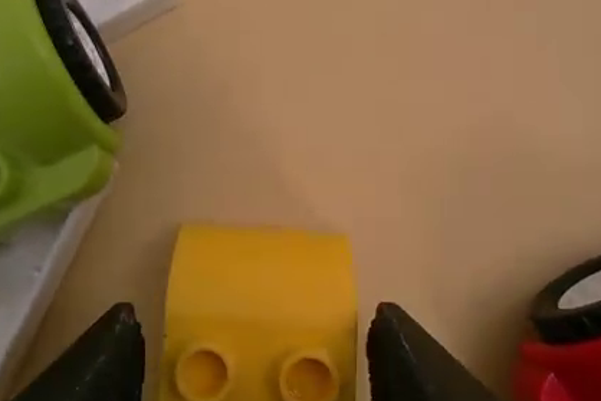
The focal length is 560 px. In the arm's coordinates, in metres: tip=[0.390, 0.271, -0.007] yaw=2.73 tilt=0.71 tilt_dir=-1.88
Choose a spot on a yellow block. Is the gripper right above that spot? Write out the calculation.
Yellow block: pixel (262, 278)
Spot straight below the gripper: (252, 335)
Error right in the image ≈ 0.002 m
Error up in the image ≈ 0.010 m
Image right, in the arm's axes = (cos(yaw), sin(yaw)) = (cos(2.73), sin(2.73)) = (-0.916, 0.400)
Image up, in the arm's axes = (-sin(yaw), cos(yaw)) = (-0.400, -0.916)
Move = error right · image right + error up · image up = 0.002 · (-0.916, 0.400) + 0.010 · (-0.400, -0.916) = (-0.006, -0.008) m
Target = tip + move = (0.390, 0.271) + (-0.006, -0.008) = (0.384, 0.263) m
Distance to move = √((-0.006)² + (-0.008)²) = 0.010 m
Lined up (within 0.02 m)? 0.010 < 0.02, so yes
